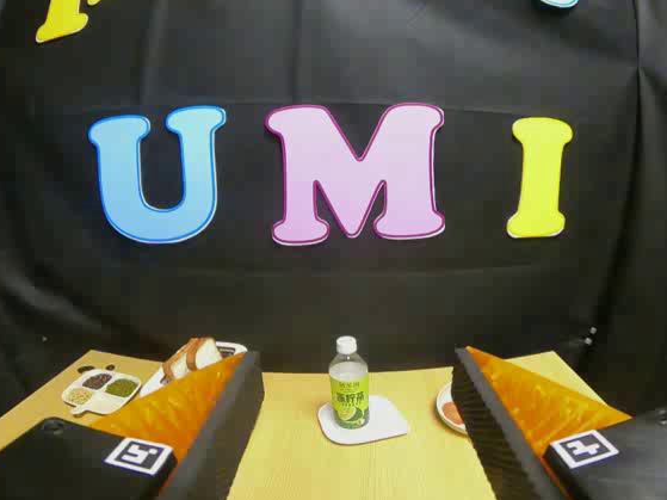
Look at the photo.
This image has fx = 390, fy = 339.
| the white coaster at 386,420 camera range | 60.9 cm. |
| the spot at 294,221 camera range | 77.5 cm. |
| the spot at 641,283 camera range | 78.6 cm. |
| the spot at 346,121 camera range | 73.2 cm. |
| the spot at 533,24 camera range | 67.7 cm. |
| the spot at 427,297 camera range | 82.5 cm. |
